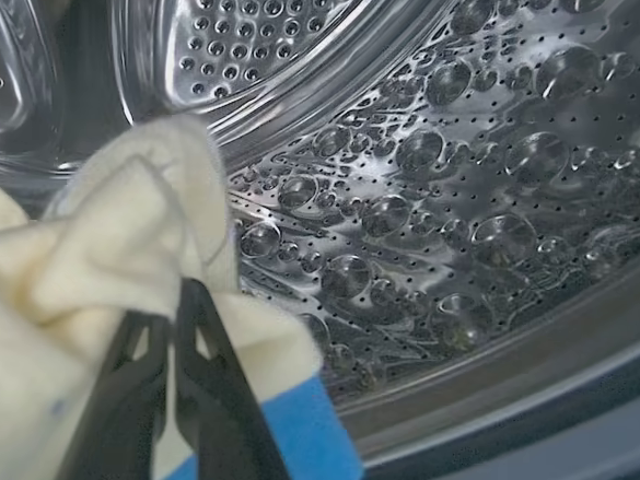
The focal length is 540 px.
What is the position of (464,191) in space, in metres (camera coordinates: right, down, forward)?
(0.070, -0.025, 0.299)

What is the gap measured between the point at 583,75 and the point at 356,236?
0.128m

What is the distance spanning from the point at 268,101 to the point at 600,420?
0.986 ft

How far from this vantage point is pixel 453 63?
0.334 meters

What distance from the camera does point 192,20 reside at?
1.112ft

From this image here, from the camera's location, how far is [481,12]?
33.1cm

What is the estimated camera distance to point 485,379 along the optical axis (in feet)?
0.519

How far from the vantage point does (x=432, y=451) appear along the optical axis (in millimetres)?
147

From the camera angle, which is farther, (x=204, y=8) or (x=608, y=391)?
(x=204, y=8)

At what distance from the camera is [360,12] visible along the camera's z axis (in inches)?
14.55

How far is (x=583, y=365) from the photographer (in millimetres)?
143

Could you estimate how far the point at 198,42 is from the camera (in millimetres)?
350

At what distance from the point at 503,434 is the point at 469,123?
0.671 ft

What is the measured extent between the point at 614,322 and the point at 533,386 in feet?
0.076

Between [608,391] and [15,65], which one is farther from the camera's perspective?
[15,65]

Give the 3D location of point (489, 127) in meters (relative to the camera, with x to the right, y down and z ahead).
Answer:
(0.084, -0.058, 0.305)

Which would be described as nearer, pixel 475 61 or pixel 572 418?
pixel 572 418

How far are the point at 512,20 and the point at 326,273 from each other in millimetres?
166

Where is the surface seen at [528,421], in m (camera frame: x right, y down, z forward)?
(0.046, 0.042, 0.142)

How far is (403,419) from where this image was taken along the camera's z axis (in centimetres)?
15.9

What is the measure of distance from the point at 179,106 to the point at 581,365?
30.3 centimetres
